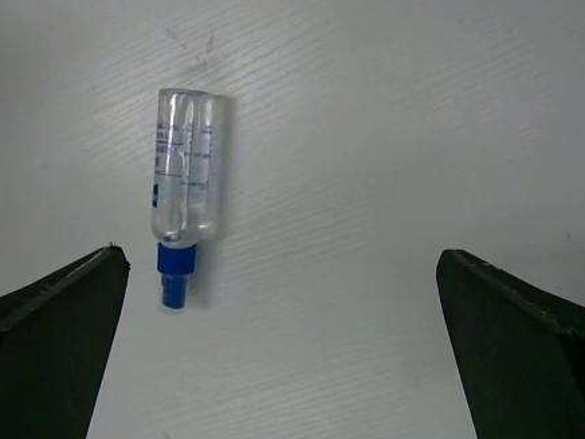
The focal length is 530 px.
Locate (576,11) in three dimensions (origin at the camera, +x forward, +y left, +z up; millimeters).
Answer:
(256, -140, 103)

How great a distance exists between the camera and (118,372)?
1.158 ft

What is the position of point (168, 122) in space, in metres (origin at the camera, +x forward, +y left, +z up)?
(0.290, 0.069, 0.054)

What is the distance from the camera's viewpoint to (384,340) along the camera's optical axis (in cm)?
30.4

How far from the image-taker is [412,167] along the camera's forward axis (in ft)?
0.94

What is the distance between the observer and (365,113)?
0.948 feet

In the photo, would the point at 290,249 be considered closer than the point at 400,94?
No

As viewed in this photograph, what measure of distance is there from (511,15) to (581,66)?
4.2 centimetres

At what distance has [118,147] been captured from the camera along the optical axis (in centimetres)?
33.0

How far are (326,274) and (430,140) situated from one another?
3.73 inches

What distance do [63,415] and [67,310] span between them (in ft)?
0.07

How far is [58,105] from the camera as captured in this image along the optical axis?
33.7cm

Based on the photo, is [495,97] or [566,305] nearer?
[566,305]

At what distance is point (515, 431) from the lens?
0.10 metres

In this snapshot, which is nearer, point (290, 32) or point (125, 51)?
point (290, 32)

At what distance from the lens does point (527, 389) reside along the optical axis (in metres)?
0.10

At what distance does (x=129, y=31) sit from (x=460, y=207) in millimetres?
223
